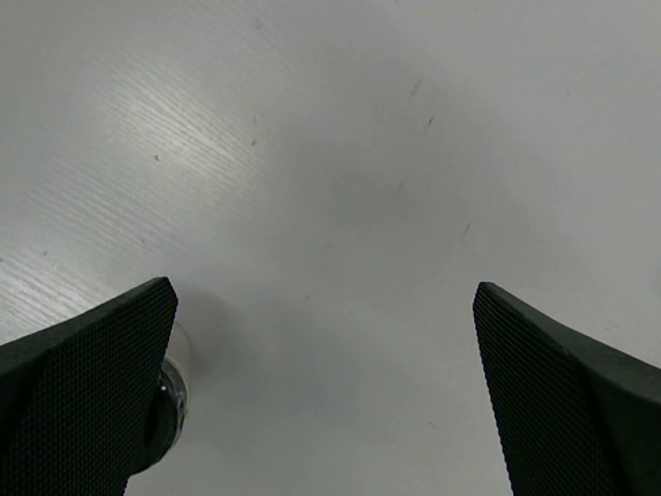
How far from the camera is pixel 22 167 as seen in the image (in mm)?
329

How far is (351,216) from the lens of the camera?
38.1 cm

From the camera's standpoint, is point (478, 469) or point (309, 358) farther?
point (478, 469)

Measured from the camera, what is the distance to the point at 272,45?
1.171 ft

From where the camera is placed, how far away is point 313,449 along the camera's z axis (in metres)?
0.39

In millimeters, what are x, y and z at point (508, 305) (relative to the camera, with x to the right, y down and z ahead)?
(41, 13, 122)

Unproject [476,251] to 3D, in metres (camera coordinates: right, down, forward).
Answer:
(0.112, 0.003, 0.407)

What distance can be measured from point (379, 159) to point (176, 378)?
0.20 meters

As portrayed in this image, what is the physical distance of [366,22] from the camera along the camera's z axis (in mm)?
371

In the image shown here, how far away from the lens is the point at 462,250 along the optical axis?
0.40m

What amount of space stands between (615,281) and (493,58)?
0.21m

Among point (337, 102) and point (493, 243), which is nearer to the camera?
point (337, 102)

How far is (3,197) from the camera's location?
328mm

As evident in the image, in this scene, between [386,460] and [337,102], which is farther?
[386,460]

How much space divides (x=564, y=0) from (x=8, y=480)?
46.4cm

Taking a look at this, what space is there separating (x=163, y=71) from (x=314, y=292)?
0.18 m

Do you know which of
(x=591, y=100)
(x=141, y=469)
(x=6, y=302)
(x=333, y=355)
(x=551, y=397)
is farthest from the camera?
(x=591, y=100)

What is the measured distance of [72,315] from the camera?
1.126 feet

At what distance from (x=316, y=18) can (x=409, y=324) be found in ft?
0.76

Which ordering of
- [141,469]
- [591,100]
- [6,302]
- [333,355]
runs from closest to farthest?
[141,469] < [6,302] < [333,355] < [591,100]

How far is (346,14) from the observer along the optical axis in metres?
0.37

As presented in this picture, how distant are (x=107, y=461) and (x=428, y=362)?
1.053 ft

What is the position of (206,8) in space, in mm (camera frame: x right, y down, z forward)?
(-82, -158, 345)
